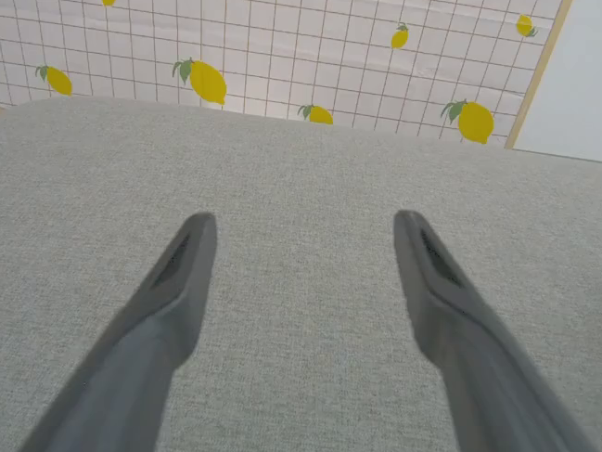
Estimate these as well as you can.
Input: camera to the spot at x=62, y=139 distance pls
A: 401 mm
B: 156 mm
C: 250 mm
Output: A
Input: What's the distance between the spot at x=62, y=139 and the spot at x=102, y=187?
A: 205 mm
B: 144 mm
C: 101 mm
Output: C
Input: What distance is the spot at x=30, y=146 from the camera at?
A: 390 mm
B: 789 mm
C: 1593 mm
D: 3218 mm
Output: A
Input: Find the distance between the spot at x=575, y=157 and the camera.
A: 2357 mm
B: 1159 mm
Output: B
